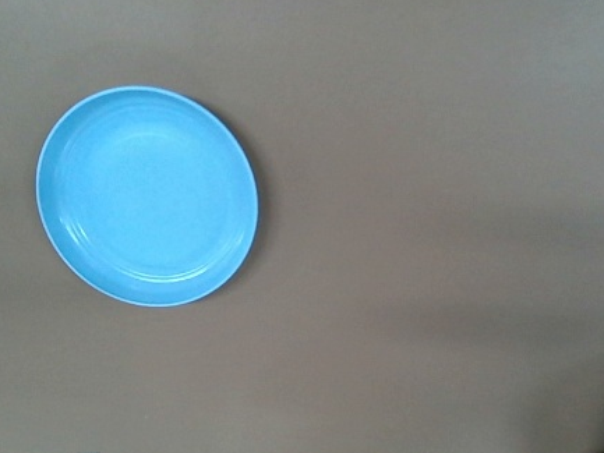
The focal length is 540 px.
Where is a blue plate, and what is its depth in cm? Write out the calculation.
Pixel: (145, 183)
Edge pixels: (65, 114), (228, 278)
Span in pixels = √((228 - 65)² + (278 - 114)²) = 231 px
Real span ≈ 19.8 cm
Distance from the camera = focal length × real span / span in pixels = 540 × 19.8 / 231 = 46.3 cm
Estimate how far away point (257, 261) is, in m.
0.517
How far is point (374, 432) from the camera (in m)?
0.581
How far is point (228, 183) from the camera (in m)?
0.483
